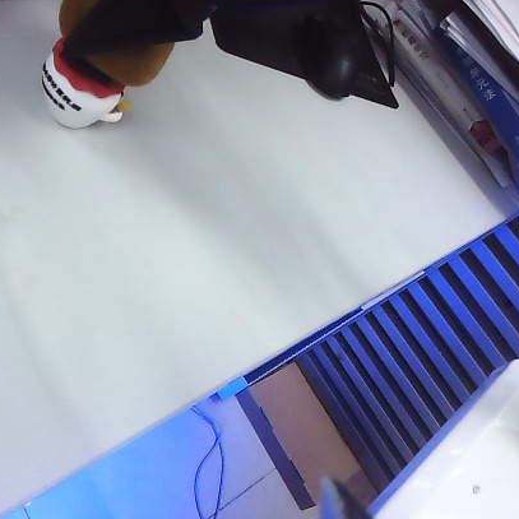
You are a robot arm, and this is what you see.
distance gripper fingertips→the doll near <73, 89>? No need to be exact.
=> Distance from the fingertips to the doll near <73, 89>: 32cm.
